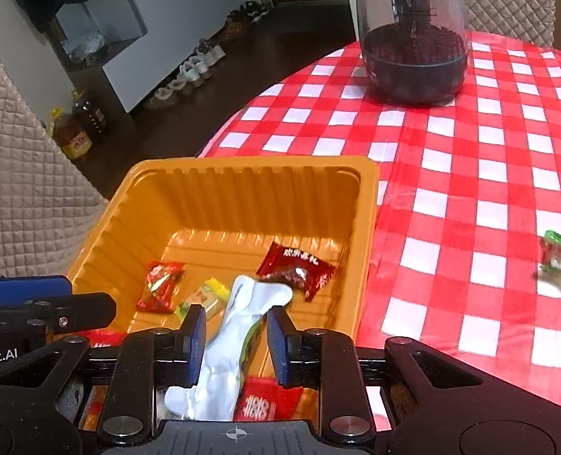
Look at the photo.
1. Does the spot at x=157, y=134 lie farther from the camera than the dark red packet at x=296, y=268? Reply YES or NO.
YES.
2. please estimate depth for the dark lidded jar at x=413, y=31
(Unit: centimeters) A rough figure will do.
Roughly 33cm.
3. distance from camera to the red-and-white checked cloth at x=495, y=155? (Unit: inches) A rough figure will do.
Roughly 13in.
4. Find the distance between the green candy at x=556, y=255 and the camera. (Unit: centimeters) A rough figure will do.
Roughly 24cm.
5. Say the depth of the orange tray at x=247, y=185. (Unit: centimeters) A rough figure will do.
Roughly 31cm.
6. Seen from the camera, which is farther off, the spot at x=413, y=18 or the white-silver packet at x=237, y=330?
The spot at x=413, y=18.
